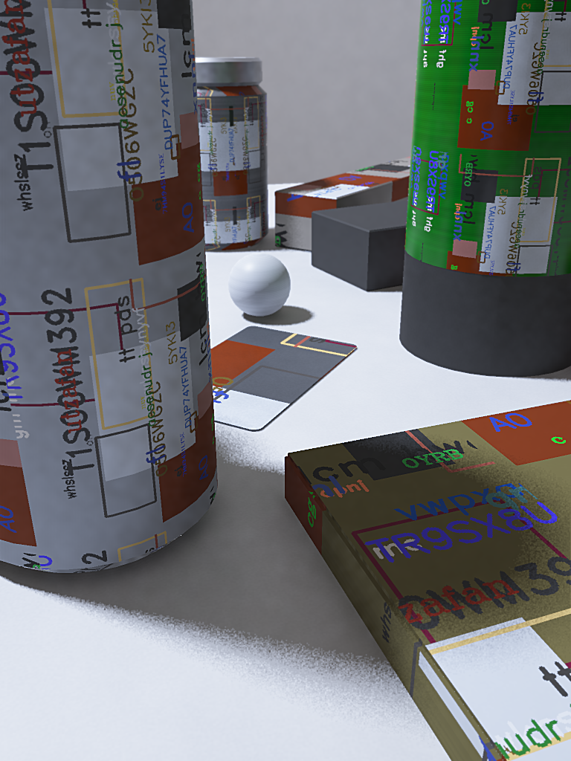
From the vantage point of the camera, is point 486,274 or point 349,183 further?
point 349,183

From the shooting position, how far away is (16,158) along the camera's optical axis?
5.02 inches

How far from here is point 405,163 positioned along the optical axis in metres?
0.55

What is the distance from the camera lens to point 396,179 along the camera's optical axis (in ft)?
1.59

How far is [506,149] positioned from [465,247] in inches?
1.42

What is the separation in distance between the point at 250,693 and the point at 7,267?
0.10 meters

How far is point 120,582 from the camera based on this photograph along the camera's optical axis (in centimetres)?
17.0

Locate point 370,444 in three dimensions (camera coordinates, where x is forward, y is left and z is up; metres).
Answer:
(0.201, -0.024, -0.018)

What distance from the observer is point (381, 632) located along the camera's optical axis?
5.87 inches

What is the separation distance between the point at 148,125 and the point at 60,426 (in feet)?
0.21

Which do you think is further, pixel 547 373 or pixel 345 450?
pixel 547 373

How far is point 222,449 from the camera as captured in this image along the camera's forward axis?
0.745 ft

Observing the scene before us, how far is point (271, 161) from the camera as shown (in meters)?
2.92

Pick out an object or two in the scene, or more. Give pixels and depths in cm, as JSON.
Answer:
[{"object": "card", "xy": [268, 373], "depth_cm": 27.9}]

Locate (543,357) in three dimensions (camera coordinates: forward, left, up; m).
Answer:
(0.274, -0.099, 0.009)

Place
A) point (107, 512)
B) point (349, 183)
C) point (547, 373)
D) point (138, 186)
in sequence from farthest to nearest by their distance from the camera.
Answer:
point (349, 183) > point (547, 373) > point (107, 512) > point (138, 186)

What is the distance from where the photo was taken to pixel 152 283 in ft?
0.49

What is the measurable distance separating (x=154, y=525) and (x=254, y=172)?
0.32 metres
